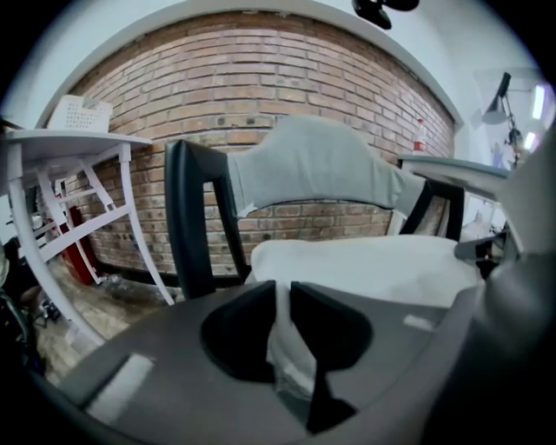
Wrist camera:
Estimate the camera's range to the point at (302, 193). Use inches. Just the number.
14.5
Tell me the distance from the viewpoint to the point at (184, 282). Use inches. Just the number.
3.6
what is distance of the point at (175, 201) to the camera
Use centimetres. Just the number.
8.0
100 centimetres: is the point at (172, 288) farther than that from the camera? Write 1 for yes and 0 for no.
0
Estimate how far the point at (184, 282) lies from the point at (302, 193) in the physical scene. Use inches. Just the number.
13.3
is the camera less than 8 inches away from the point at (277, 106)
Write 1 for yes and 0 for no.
0
